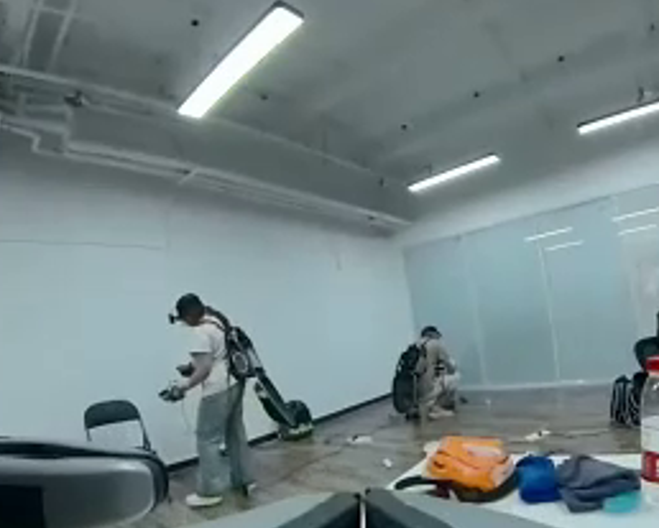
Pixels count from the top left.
| sensor-to-surface at <634, 297> distance (feet) | 13.1 |
| depth of the surface at <346, 266> (feet) | 19.1 |
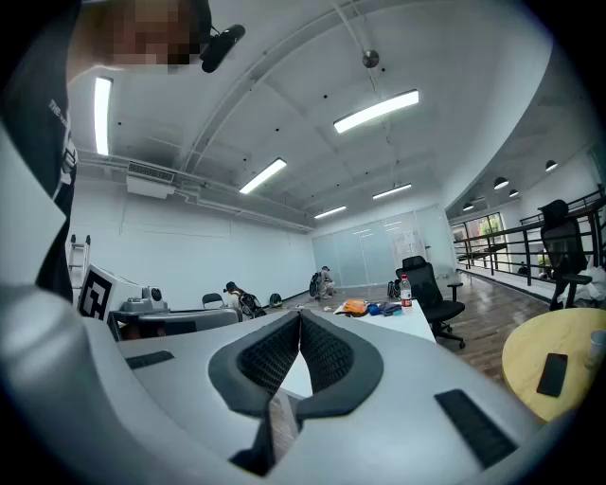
| sensor-to-surface at <180, 179> distance (feet) | 8.5 |
| depth of the surface at <331, 230> (feet) | 20.9 |
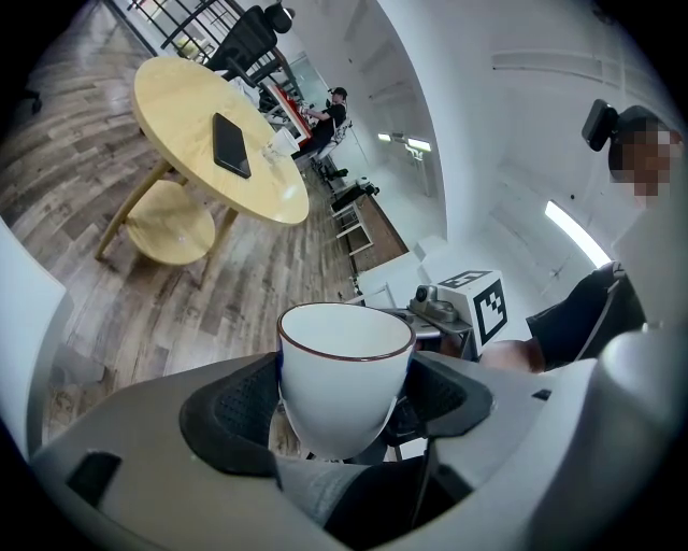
| sensor-to-surface at <427, 177> distance (feet) | 12.1 |
| depth of the surface at <479, 194> (feet) | 7.4 |
